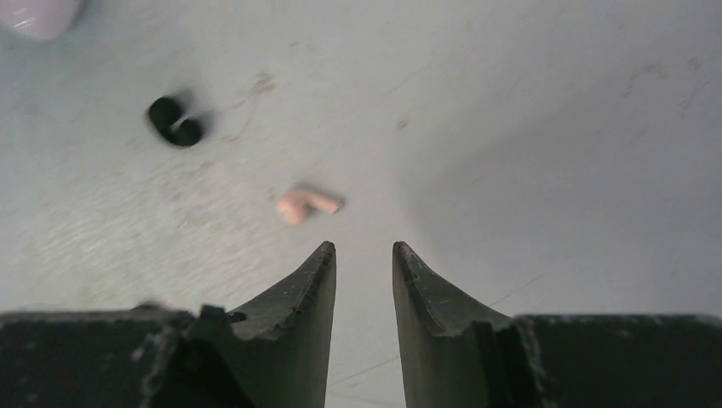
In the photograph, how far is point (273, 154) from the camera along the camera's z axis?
0.188 meters

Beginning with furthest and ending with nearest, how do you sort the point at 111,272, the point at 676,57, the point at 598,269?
the point at 111,272, the point at 598,269, the point at 676,57

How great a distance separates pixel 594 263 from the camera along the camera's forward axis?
0.192 m

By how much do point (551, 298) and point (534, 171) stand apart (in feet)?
0.238

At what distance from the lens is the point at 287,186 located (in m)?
0.193

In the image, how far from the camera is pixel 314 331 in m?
0.087

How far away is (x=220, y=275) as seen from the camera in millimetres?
210

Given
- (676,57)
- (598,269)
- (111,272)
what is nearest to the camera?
(676,57)

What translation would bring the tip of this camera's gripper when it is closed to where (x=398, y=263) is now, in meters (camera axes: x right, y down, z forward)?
(0.012, 0.001, -0.030)

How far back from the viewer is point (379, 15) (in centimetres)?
16.8

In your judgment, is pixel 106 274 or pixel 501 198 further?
pixel 106 274

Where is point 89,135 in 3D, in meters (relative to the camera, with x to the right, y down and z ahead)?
(-0.146, -0.037, 0.193)

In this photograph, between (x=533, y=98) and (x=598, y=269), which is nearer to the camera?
(x=533, y=98)

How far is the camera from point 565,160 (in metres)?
0.179

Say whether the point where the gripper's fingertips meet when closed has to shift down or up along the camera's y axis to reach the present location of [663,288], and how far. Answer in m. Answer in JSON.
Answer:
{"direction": "down", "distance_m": 0.027}

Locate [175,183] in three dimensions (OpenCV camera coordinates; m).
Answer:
(-0.101, -0.011, 0.197)

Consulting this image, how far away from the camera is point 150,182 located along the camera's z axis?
0.197m

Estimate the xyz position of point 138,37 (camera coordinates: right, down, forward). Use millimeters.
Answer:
(-111, -82, 178)

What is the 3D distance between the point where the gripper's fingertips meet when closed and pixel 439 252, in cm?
6.3

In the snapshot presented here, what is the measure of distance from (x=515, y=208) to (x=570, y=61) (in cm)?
7.3

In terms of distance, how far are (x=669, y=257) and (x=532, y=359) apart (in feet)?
0.699

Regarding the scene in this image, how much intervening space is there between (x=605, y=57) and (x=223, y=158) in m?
0.190

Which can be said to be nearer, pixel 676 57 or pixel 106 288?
pixel 676 57

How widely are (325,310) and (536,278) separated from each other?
137mm

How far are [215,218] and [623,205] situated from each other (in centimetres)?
21.3

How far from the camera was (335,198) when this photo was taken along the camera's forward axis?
0.631 feet

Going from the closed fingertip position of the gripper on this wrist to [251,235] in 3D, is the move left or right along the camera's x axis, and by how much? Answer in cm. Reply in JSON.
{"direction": "left", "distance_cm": 6.1}
